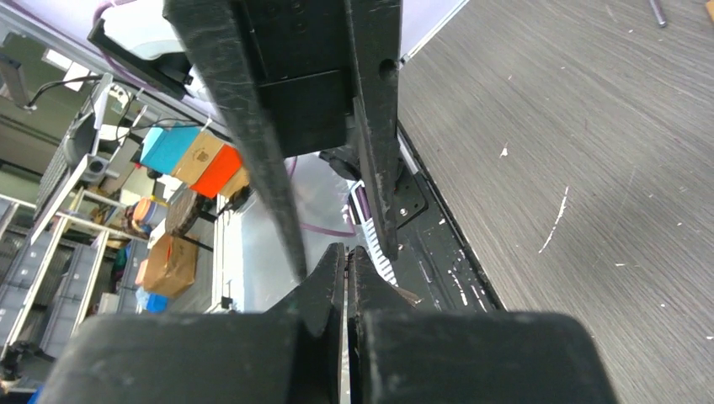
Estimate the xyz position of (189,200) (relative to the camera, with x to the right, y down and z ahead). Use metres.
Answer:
(-0.770, -0.027, 1.709)

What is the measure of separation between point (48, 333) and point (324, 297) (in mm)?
3969

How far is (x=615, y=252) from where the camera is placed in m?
0.34

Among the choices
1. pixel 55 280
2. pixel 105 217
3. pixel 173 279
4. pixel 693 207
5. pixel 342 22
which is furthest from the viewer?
pixel 105 217

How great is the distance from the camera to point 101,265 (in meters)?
3.64

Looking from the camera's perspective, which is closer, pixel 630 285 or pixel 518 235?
pixel 630 285

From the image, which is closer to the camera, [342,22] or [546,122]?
[342,22]

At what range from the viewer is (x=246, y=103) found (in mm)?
142

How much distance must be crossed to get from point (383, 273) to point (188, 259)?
2982mm

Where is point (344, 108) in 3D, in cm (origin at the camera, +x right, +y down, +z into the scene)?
(-0.4, -5.0, 18.4)

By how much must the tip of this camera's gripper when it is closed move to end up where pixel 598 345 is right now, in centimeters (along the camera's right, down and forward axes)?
(22.4, 10.7, 17.4)

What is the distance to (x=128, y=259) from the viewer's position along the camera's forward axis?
3.69m

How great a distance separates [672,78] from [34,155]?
4.80 metres

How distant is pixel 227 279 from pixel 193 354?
0.89 metres

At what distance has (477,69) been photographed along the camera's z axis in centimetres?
56.0

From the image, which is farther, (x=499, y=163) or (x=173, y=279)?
(x=173, y=279)

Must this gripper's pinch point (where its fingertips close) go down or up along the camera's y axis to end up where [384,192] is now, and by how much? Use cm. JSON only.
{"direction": "up", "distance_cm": 2.4}

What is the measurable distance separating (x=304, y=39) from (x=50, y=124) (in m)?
4.48

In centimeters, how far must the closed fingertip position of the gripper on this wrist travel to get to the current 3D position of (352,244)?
45.7

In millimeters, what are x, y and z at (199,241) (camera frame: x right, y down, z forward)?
(-1285, 299, 3059)

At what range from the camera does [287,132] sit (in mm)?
188

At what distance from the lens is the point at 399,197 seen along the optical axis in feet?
1.84

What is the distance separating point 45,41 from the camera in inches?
23.65

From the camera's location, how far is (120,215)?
3.99 meters

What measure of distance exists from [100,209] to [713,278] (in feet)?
15.84

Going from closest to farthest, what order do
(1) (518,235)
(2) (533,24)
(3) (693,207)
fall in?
(3) (693,207)
(1) (518,235)
(2) (533,24)

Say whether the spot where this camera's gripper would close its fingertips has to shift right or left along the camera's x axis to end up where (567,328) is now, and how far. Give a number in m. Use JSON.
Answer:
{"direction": "right", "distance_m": 0.022}
